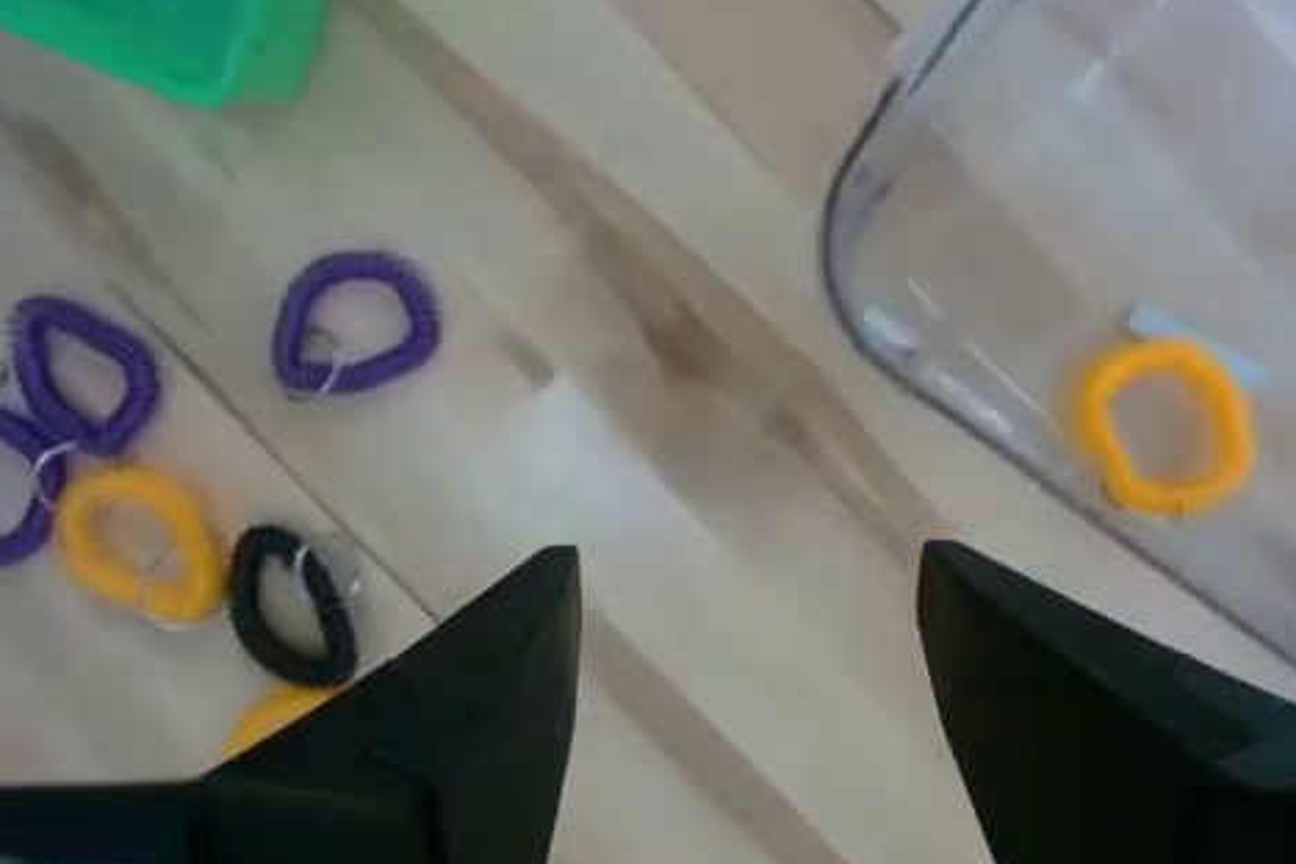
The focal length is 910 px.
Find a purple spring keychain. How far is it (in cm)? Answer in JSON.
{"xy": [308, 378], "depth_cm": 28.3}
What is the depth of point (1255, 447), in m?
0.275
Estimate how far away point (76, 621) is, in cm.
30.2
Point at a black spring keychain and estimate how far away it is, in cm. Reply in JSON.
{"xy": [319, 674], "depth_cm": 29.3}
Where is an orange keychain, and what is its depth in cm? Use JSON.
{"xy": [1164, 358], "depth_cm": 27.2}
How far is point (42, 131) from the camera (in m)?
0.283
